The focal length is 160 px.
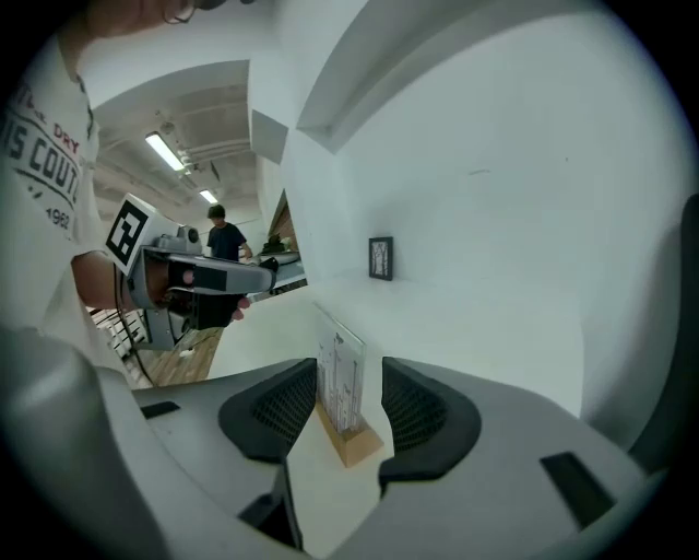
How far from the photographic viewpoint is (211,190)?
10.506 ft

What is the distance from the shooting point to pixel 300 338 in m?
0.353

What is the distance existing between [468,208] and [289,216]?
1.992 m

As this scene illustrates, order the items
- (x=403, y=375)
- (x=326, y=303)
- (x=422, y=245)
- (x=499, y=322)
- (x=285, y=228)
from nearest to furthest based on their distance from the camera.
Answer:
(x=403, y=375) < (x=499, y=322) < (x=422, y=245) < (x=326, y=303) < (x=285, y=228)

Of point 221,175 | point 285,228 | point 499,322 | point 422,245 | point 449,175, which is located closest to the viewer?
point 499,322

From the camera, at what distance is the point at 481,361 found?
19.1 cm

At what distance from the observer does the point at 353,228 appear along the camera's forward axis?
73.1cm

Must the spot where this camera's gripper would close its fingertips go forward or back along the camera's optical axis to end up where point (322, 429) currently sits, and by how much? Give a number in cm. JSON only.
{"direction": "forward", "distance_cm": 4.6}

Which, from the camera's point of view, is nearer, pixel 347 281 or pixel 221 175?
pixel 347 281

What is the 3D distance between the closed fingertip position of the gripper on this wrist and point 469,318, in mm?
315

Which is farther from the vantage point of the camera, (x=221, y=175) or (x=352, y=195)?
(x=221, y=175)

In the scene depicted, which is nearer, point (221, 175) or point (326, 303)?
point (326, 303)

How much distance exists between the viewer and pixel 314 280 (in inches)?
35.01

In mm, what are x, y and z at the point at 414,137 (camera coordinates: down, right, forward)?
(-367, 172, 336)

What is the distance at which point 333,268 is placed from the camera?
76.4 cm

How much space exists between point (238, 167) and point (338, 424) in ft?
15.440

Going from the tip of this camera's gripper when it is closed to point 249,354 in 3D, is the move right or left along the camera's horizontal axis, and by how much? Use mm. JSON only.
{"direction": "left", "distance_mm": 209}

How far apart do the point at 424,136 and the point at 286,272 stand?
1.177m

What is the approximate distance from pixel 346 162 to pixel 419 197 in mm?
398

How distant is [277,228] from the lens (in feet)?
9.749

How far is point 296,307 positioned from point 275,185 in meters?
1.580

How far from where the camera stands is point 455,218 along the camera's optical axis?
334mm

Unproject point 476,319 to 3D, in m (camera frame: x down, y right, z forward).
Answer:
(0.083, 0.258, 0.279)

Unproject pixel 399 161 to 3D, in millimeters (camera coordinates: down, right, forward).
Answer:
(-339, 147, 410)

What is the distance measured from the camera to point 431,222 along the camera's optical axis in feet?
1.297

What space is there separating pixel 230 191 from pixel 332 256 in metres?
4.857

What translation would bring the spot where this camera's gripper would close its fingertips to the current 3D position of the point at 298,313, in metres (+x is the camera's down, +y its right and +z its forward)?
(0.049, -0.139, 0.363)
